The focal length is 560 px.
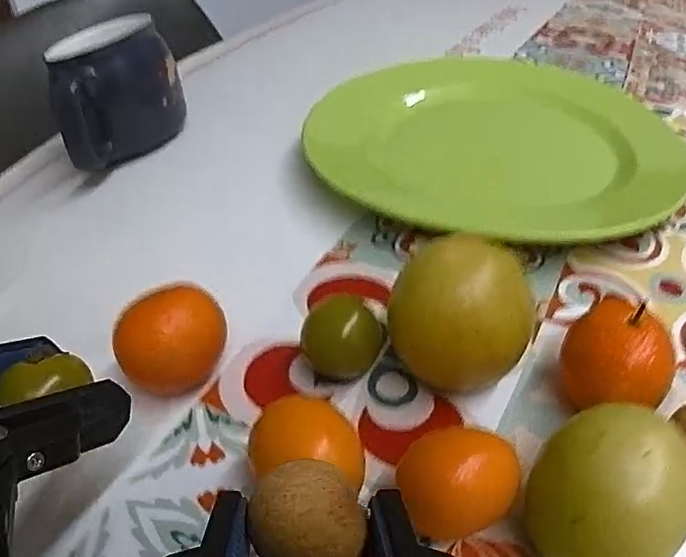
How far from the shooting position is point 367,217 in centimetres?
27.4

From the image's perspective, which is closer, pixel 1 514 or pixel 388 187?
pixel 1 514

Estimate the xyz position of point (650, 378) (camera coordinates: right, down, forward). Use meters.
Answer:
(0.096, 0.028, 0.153)

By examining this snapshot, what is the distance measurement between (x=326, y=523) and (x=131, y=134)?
12.37 inches

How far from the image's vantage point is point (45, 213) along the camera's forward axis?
32.5cm

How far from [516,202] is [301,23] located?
431mm

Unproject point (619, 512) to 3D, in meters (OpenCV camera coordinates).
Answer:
(0.067, 0.053, 0.113)

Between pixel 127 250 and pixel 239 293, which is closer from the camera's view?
pixel 239 293

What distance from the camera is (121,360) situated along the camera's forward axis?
7.31 inches

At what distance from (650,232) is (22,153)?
0.478 m

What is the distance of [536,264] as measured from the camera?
0.776 feet

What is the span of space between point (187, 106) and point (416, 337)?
32.6 centimetres

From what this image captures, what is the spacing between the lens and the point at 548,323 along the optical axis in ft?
0.690

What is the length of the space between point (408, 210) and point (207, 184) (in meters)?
0.136

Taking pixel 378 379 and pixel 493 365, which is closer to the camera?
pixel 493 365

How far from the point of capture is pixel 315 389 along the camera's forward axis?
7.72 inches

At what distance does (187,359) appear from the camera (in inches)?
7.22

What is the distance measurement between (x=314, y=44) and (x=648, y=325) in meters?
0.442

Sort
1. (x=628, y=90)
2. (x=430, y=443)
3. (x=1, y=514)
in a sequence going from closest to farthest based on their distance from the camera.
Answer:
(x=1, y=514) → (x=430, y=443) → (x=628, y=90)

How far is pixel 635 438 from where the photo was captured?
120 millimetres

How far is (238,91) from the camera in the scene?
17.02 inches

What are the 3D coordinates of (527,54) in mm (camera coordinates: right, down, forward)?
(165, -205, 457)

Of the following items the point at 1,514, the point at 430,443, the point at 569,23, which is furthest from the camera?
the point at 569,23
